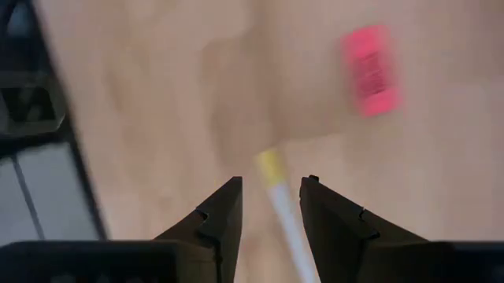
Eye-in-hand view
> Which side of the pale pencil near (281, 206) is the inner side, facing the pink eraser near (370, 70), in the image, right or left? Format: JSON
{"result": "right"}
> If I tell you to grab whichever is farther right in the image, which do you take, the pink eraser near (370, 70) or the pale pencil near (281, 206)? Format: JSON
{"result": "the pink eraser"}
